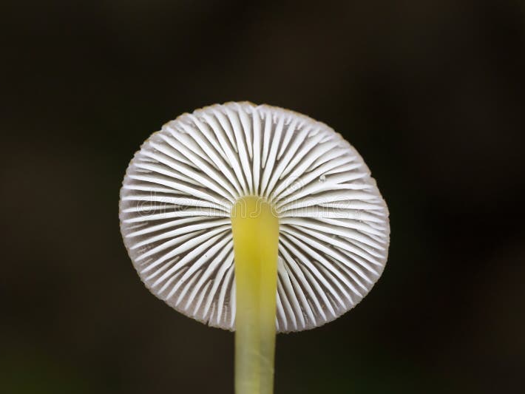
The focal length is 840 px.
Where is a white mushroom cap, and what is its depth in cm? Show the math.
Location: (270, 171)
Endpoints: (121, 188), (387, 239)
Span in pixels = sqrt((387 - 121)**2 + (239 - 188)**2) = 271 px
True span ~ 2.1 cm
Distance from the camera = focal length * true span / span in pixels = 840 * 2.1 / 271 = 6.5 cm
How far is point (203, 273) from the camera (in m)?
0.070
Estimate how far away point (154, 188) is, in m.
0.065
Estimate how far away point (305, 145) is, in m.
0.058
